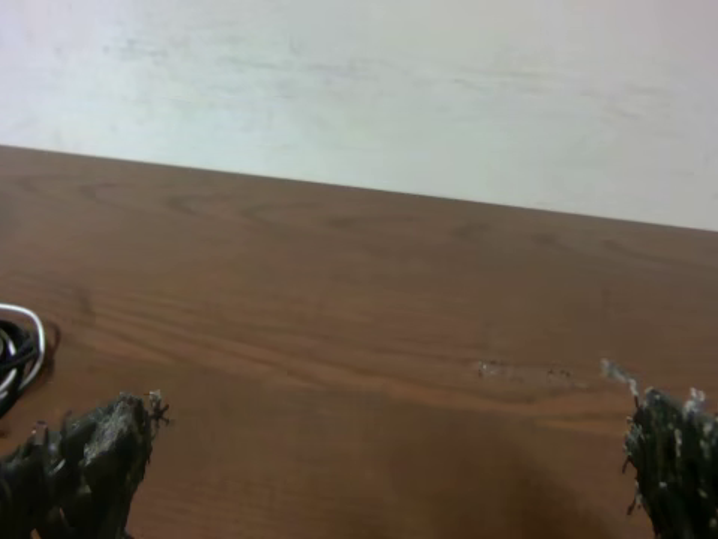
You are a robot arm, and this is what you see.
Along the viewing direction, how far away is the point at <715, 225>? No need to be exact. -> 56 cm
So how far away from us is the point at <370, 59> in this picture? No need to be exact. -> 54 cm
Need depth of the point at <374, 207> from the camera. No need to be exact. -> 57 cm
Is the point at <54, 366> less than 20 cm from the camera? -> nope
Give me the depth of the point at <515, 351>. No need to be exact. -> 36 cm
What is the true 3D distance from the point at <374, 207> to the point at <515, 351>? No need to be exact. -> 26 cm
